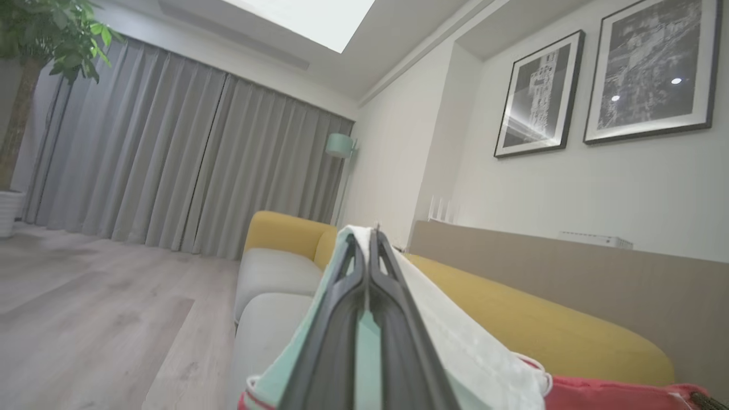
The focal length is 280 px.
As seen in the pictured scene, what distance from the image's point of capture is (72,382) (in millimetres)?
873

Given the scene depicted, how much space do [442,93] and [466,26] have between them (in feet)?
1.463

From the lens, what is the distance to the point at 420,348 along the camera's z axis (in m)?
0.060

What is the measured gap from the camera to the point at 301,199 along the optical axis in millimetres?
3451

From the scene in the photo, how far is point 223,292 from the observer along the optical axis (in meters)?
2.081

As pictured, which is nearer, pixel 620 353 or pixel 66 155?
pixel 620 353

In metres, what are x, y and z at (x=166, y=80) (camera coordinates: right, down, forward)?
(-2.062, -1.425, 2.826)

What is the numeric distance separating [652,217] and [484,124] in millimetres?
1110

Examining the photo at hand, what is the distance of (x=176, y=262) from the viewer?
2.503 m

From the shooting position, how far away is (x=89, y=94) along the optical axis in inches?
101.35

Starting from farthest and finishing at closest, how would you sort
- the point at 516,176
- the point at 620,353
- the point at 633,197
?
the point at 516,176
the point at 633,197
the point at 620,353

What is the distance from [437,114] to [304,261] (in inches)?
57.71

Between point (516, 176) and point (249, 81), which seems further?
point (249, 81)

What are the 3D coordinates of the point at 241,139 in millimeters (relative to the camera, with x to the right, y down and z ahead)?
(-1392, -885, 3146)

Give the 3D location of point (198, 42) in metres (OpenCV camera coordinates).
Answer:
(-1.754, -1.849, 2.866)

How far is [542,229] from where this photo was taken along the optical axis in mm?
1310

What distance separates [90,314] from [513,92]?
8.468 ft

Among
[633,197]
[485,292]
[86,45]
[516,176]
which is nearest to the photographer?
[485,292]

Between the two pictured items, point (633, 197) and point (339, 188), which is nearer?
point (633, 197)

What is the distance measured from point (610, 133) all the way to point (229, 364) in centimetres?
191.0

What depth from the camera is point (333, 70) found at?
307.6 cm

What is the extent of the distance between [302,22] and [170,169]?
1.992 m

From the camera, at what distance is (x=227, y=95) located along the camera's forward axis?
3064 mm
